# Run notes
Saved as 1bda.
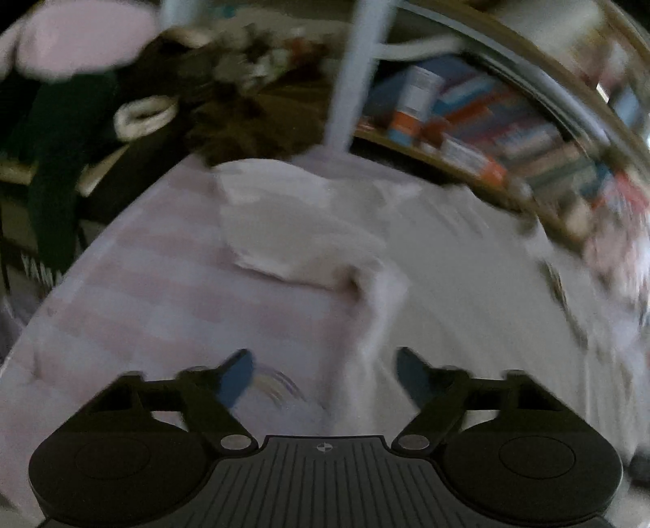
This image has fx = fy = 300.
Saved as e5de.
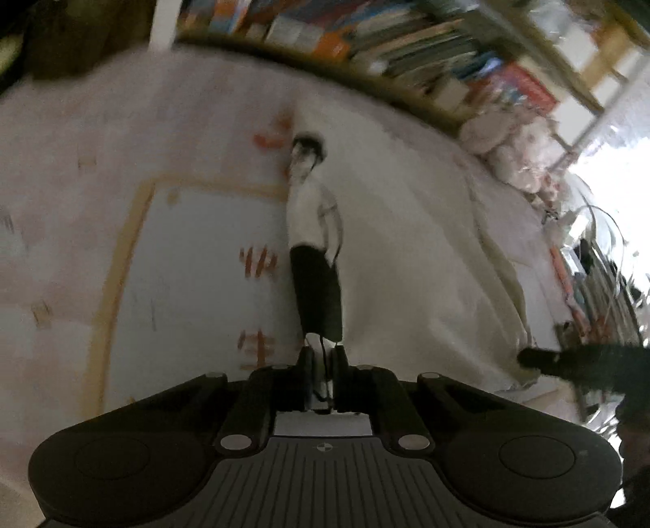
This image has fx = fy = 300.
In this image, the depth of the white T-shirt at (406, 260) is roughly 0.24 m.
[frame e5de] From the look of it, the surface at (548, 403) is 0.26 m from the camera.
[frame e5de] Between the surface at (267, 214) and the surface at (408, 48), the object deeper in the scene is the surface at (408, 48).
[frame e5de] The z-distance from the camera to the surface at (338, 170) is 0.27 m.
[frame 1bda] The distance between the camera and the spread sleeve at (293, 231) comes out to 0.29 m.
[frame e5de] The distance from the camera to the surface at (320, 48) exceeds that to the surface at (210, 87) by 0.09 m.
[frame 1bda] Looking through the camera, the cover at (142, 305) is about 0.19 m away.
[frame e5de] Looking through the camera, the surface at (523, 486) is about 0.04 m away.
